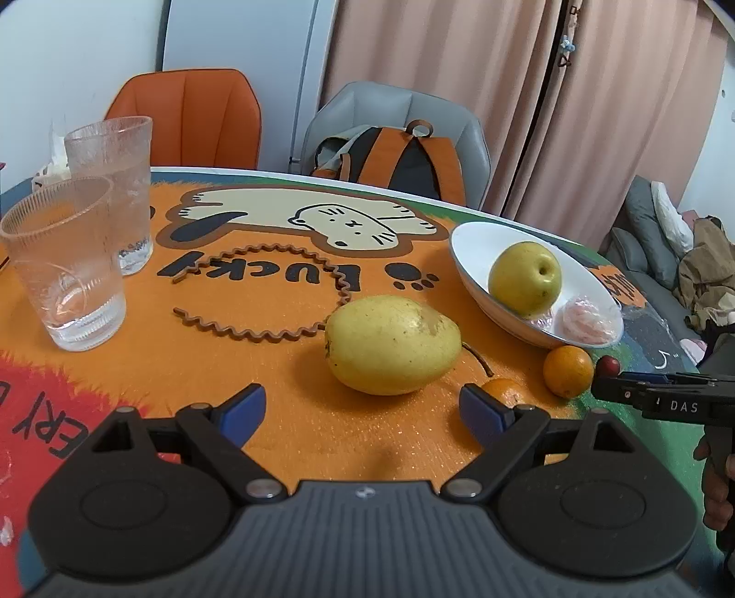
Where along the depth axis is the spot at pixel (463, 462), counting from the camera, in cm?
18 centimeters
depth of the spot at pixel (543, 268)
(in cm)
23 centimeters
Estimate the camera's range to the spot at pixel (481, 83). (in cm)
124 centimeters
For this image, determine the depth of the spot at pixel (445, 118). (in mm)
794 millimeters
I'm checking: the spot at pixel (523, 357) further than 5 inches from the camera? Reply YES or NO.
YES
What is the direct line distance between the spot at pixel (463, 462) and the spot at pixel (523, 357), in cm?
12 centimeters
